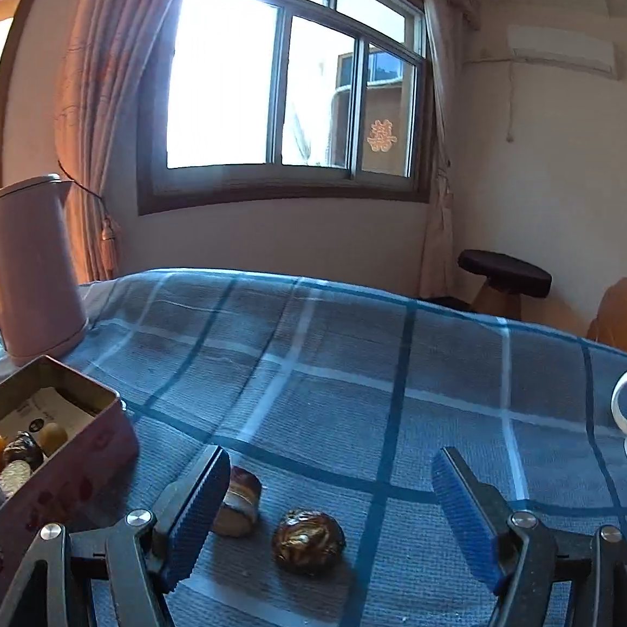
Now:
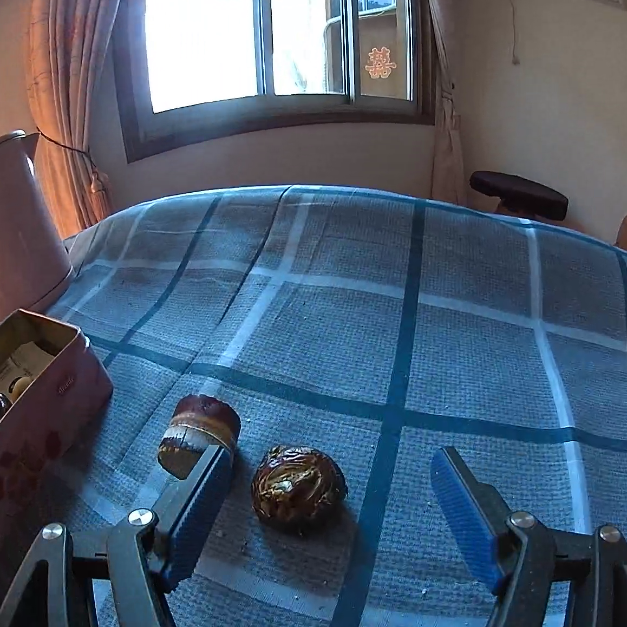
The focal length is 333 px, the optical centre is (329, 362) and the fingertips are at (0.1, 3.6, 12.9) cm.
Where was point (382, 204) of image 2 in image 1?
[378, 304]
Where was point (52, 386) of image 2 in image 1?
[92, 440]
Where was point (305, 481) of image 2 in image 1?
[316, 535]
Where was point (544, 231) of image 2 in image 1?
[517, 330]
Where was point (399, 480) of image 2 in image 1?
[385, 538]
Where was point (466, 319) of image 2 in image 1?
[444, 411]
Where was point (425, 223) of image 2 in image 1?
[414, 325]
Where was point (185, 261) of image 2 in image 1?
[202, 338]
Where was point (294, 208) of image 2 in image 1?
[302, 302]
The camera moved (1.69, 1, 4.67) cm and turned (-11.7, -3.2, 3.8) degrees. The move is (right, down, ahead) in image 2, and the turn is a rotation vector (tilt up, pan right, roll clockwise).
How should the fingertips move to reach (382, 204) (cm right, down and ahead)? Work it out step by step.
In image 1: (378, 304)
Lens distortion: too large to triangulate
Depth: about 26.8 cm
Right of the camera: about 4.7 cm
Down from the camera: about -13.9 cm
From the fingertips = (right, down, depth) - fingertips = (4.7, -13.9, 26.8) - (0.1, 3.6, 12.9) = (4.6, -17.5, 13.9) cm
Would closing now pinch that exact spot? no
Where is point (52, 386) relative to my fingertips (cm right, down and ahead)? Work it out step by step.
In image 1: (92, 440)
Lens distortion: too large to triangulate
Depth: about 14.1 cm
Right of the camera: about -15.8 cm
Down from the camera: about 1.4 cm
From the fingertips = (right, down, depth) - fingertips = (-15.8, 1.4, 14.1) - (0.1, 3.6, 12.9) = (-15.9, -2.2, 1.2) cm
Would closing now pinch that exact spot? no
